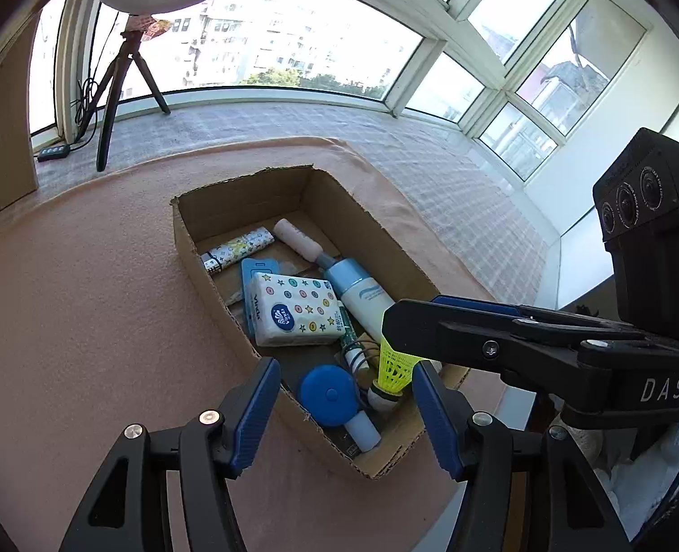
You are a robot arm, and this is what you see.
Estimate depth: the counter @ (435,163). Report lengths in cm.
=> 68.1 centimeters
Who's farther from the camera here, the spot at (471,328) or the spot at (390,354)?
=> the spot at (390,354)
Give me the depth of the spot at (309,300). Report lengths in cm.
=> 22.0 centimeters
